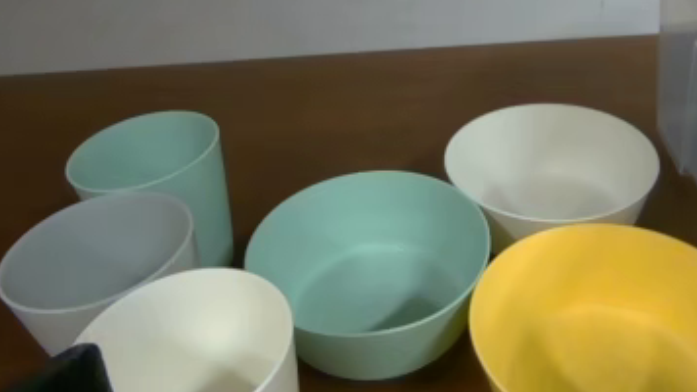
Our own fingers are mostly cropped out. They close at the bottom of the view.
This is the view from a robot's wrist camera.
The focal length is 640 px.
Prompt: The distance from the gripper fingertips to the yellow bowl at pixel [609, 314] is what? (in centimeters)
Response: around 24.3 cm

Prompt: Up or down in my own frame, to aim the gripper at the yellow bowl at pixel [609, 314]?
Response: down

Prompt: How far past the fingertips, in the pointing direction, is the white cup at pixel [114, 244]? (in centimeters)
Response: around 17.8 cm

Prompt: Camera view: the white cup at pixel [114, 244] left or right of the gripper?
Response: left

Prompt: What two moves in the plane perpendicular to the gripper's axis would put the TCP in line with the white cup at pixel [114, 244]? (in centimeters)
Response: 14.6 cm to the left, 9.9 cm down

